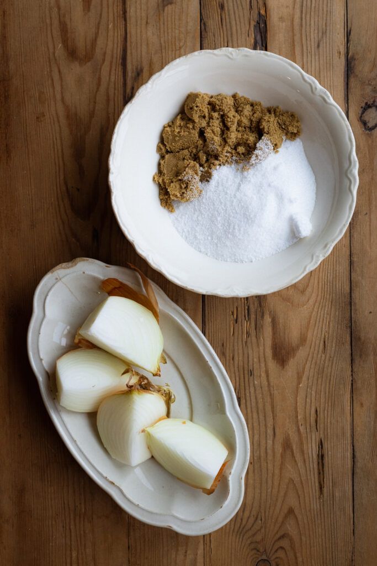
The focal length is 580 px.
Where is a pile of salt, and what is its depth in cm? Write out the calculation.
Pixel: (251, 208)
Opposite edges: (186, 240), (313, 176)
Size in pixels = √((313 - 186)² + (240 - 176)²) = 142 px
Physical size ≈ 10.6 cm
Depth = focal length × physical size / size in pixels = 580 × 10.6 / 142 = 43.3 cm
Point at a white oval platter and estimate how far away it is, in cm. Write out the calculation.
Pixel: (179, 373)
Opposite edges: (52, 269), (222, 525)
Size in pixels = √((222 - 52)² + (525 - 269)²) = 307 px
Physical size ≈ 23.7 cm
Depth = focal length × physical size / size in pixels = 580 × 23.7 / 307 = 44.8 cm
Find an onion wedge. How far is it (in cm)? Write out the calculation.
Pixel: (132, 419)
Opposite edges: (113, 457), (149, 381)
Size in pixels = √((149 - 113)² + (457 - 381)²) = 84 px
Physical size ≈ 6.3 cm
Depth = focal length × physical size / size in pixels = 580 × 6.3 / 84 = 43.5 cm
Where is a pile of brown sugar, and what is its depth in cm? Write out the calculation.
Pixel: (215, 141)
Opposite edges: (153, 176), (279, 107)
Size in pixels = √((279 - 153)² + (176 - 107)²) = 144 px
Physical size ≈ 10.7 cm
Depth = focal length × physical size / size in pixels = 580 × 10.7 / 144 = 43.1 cm
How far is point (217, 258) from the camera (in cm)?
43.8
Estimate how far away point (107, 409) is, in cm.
43.5
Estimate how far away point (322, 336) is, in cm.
47.3
